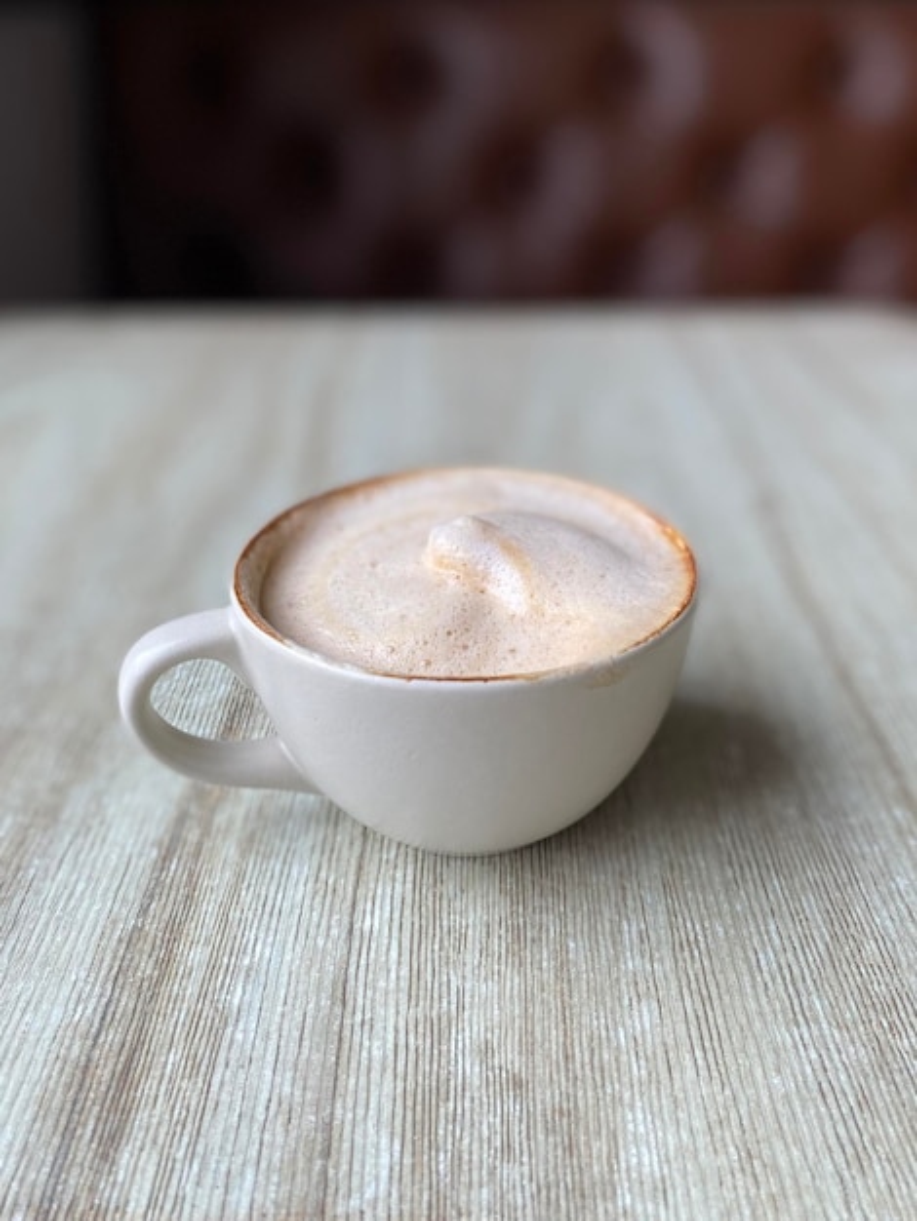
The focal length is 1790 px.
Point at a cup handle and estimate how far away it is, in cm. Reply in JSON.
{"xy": [190, 746], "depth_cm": 42.5}
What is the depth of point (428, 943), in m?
0.400
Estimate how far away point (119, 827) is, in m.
0.439
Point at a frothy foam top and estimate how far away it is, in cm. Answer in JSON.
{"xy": [475, 574], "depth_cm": 41.2}
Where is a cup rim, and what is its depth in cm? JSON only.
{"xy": [461, 679], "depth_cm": 37.6}
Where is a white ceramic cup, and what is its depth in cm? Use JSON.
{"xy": [412, 726], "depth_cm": 38.1}
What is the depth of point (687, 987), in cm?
38.8
